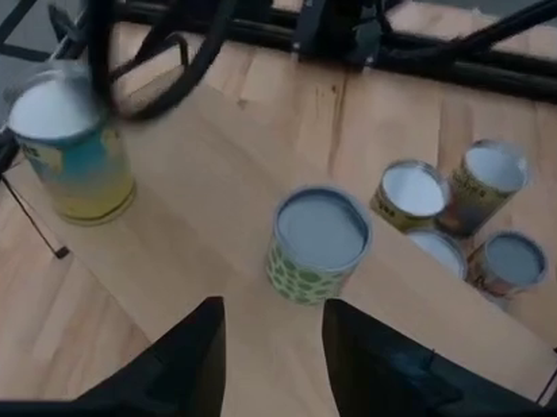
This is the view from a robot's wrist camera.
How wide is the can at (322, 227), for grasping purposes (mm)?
Approximately 59 mm.
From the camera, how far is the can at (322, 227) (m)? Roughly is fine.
Somewhere near 0.28 m.
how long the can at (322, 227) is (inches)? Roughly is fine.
Somewhere around 3 in.
